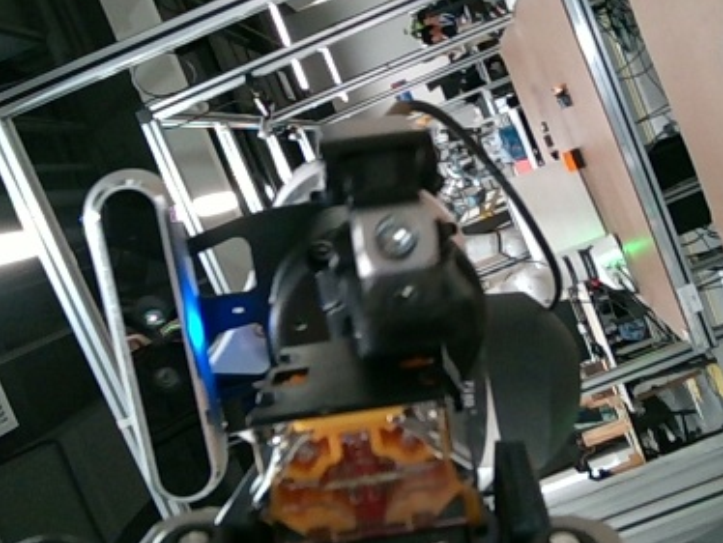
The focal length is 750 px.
The distance from the surface at (403,364) to the surface at (370,149) is 2 inches.
Taking depth into account, the surface at (318,275) and the surface at (64,294) are 51 inches apart.
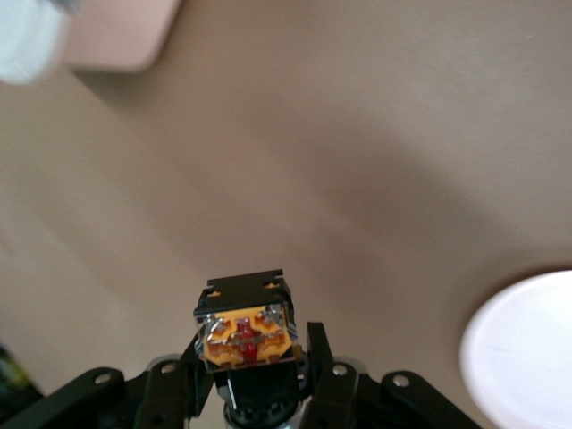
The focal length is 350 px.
The distance from the surface at (206,71) to the surface at (542,229) is 14 inches.
Taking depth into account, the surface at (521,412) and the surface at (373,21) are 15 inches apart.
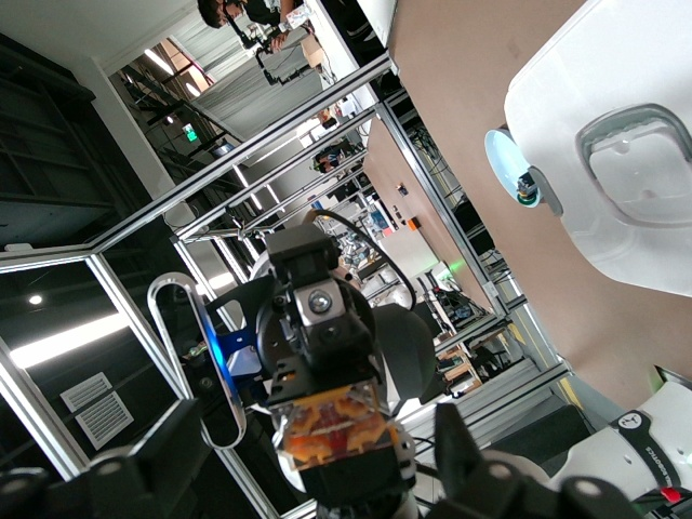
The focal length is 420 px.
The distance from the surface at (600,100) to the surface at (340,305) is 10 inches.
Taking depth into account, the surface at (311,298) and the surface at (548,245) are 36 inches apart.
